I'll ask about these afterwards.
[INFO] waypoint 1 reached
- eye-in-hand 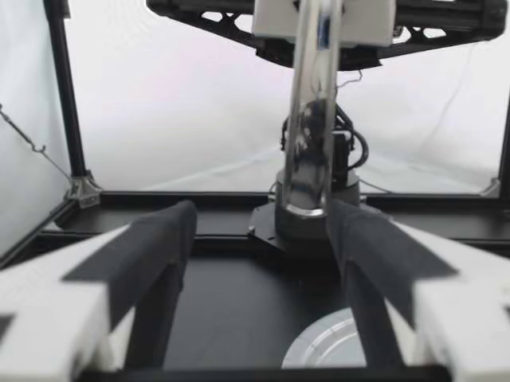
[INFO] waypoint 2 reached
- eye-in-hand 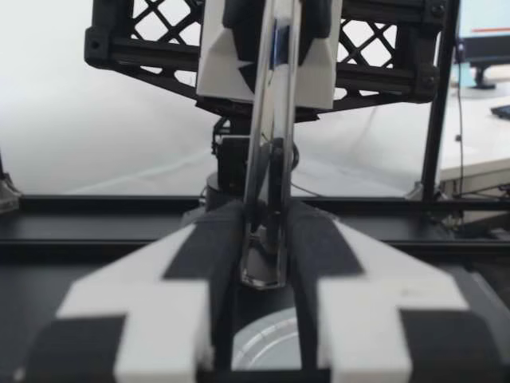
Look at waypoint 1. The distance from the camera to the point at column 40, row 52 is 80.2 cm.
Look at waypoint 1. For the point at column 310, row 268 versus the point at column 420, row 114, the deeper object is the point at column 420, row 114.
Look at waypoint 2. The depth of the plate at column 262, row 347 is 52.8 cm.
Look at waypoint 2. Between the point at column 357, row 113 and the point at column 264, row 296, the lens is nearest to the point at column 264, row 296.
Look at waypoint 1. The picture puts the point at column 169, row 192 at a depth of 92.4 cm.
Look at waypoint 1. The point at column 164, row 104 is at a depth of 94.0 cm.
